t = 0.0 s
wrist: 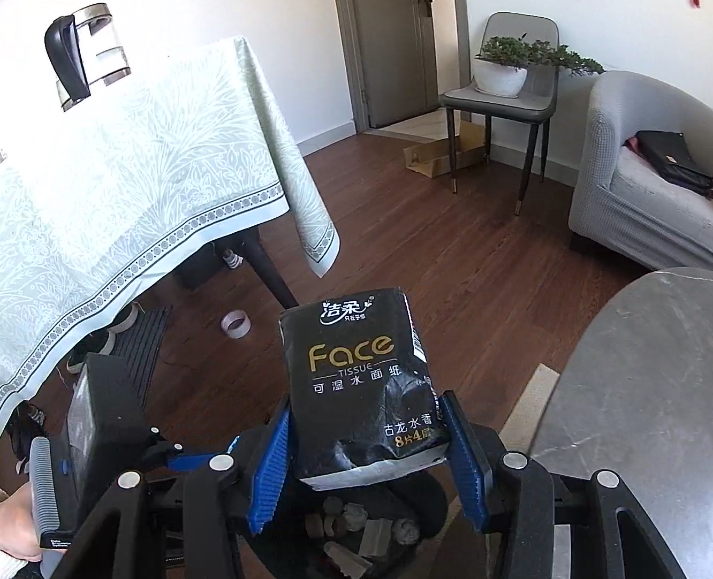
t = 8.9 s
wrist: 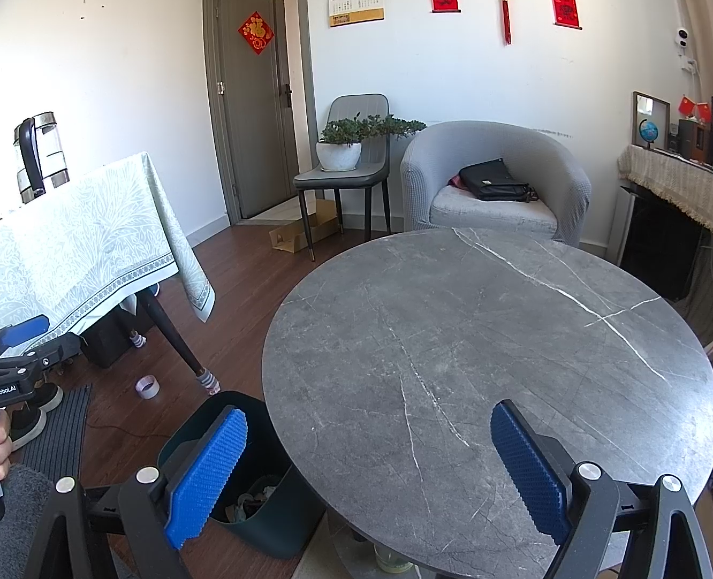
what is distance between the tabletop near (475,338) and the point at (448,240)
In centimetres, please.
22.2 cm
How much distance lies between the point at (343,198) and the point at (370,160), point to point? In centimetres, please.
36.1 cm
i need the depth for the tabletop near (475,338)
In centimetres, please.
27.2 cm
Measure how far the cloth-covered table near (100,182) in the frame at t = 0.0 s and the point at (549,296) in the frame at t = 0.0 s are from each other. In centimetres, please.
103.4 cm
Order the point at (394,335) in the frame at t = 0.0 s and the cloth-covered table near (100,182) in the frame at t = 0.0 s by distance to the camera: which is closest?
the point at (394,335) in the frame at t = 0.0 s
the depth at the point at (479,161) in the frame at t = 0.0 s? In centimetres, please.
150.3 cm
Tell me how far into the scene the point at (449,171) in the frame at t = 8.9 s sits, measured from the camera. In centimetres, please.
138.9 cm
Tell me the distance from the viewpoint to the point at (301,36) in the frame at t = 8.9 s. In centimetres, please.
150.4 cm
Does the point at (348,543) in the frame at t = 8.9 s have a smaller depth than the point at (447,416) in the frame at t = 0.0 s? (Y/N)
N
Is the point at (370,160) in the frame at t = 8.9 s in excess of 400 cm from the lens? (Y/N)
N
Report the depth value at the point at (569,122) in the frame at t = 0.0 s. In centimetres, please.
109.6 cm
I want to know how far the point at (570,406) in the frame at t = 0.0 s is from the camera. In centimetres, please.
13.5 cm
